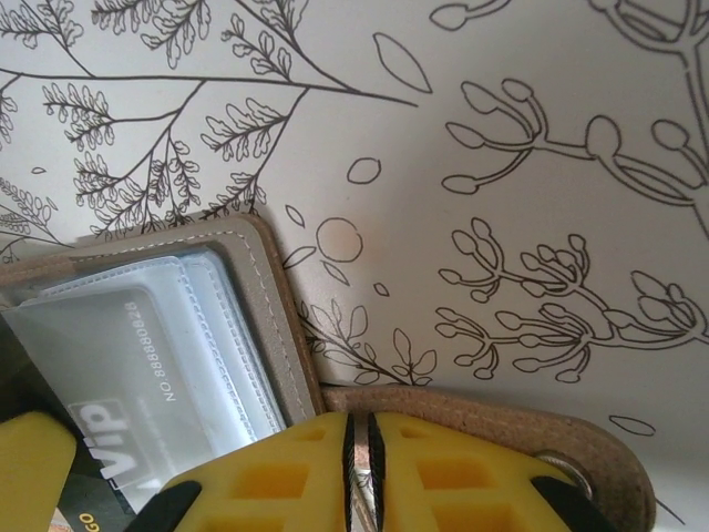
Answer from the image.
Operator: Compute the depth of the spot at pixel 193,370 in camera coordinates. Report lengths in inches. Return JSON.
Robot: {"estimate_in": 4}
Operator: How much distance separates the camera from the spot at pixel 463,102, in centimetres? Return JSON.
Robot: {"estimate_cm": 6}
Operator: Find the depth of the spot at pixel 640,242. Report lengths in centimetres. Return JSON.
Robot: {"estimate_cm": 6}
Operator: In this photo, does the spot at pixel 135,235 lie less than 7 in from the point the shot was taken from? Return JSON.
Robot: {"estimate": true}
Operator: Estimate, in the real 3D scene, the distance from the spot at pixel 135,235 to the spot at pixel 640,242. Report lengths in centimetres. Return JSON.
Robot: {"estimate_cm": 10}
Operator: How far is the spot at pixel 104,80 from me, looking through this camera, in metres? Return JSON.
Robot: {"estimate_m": 0.08}
